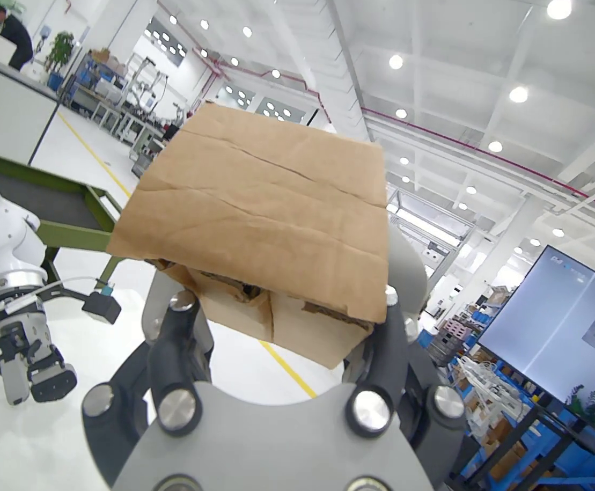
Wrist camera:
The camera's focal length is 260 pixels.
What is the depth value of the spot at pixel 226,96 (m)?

6.43

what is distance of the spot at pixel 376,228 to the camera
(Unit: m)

0.08

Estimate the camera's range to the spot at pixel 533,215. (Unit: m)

4.44

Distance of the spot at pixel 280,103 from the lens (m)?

6.27

